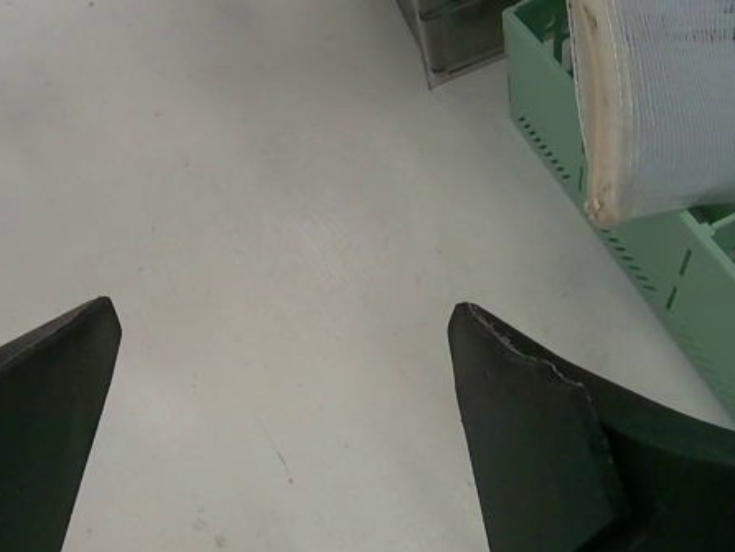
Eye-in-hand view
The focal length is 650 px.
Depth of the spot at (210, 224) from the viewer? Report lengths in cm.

44.0 cm

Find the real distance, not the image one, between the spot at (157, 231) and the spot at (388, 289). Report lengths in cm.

17.7 cm

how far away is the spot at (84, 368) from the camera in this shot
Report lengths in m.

0.127 m

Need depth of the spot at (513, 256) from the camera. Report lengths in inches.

14.9 in

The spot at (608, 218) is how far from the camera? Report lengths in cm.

24.9 cm

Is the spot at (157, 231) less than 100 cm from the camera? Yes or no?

yes

